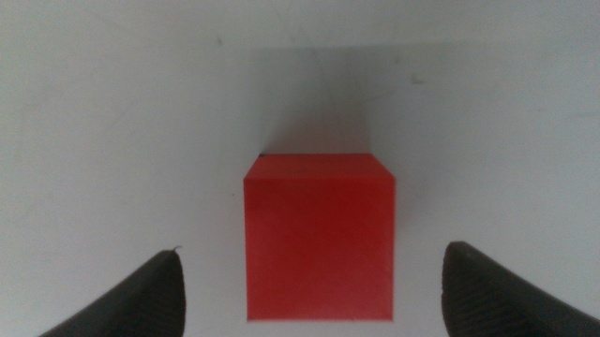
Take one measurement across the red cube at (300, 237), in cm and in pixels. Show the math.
Real span: about 4.4 cm
Endpoints: (245, 237), (394, 237)
Span in the image = 394 - 245 = 149 px
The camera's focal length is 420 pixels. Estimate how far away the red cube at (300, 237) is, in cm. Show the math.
Distance from the camera = focal length * real span / span in the image = 420 * 4.4 / 149 = 12.4 cm
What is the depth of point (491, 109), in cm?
17.8
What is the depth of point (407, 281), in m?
0.191
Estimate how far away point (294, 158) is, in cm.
16.7
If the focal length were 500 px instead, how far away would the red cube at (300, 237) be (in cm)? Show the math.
Distance from the camera = focal length * real span / span in the image = 500 * 4.4 / 149 = 14.8 cm
